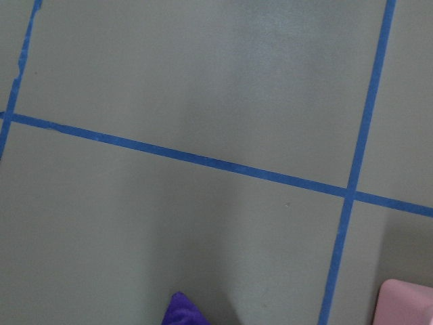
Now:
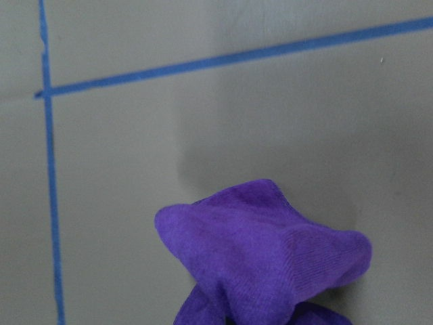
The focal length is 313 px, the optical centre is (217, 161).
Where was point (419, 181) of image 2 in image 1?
[281, 302]
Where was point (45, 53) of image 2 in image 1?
[18, 80]
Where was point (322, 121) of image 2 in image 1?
[229, 232]
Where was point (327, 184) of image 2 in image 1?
[216, 281]
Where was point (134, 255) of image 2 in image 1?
[42, 287]
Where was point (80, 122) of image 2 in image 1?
[30, 156]
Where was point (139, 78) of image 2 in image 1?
[95, 138]
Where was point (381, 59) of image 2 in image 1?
[287, 202]
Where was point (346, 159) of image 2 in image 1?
[236, 267]
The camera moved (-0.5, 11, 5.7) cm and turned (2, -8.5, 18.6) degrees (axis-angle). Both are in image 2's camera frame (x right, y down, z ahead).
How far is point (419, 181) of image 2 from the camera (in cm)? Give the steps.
Match in image 1: (281, 302)
Lens distortion: small
Without the rotation = (281, 302) rotated by (-2, 8.5, -18.6) degrees = (379, 286)
Parallax in y = 286 − 181 = 105 px
Pixels from centre = 286 − 161 = 125 px
Depth = (focal length × move down − pixels from centre × move ahead) / parallax = (313 × 11 − 125 × 5.7) / 105 = (3443 − 712.5) / 105 = 2730.5 / 105 = 26.0 cm
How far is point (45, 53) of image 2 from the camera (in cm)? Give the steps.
Match in image 1: (18, 80)
Lens distortion: small
Without the rotation = (18, 80) rotated by (-2, 8.5, -18.6) degrees = (66, 152)
Parallax in y = 152 − 53 = 99 px
Pixels from centre = 152 − 161 = -9 px
Depth = (focal length × move down − pixels from centre × move ahead) / parallax = (313 × 11 − (-9) × 5.7) / 99 = (3443 − (-51.3)) / 99 = 3494.3 / 99 = 35.3 cm
